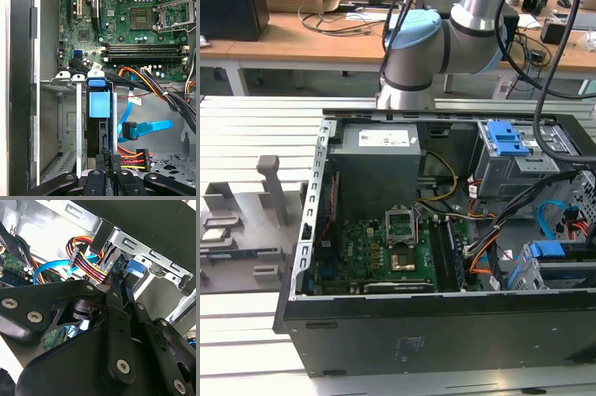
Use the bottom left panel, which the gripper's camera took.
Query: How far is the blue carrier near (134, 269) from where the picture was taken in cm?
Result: 15 centimeters.
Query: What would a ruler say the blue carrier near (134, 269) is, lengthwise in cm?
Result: 2 centimeters.
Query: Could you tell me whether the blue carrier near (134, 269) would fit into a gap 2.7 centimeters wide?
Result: Yes.
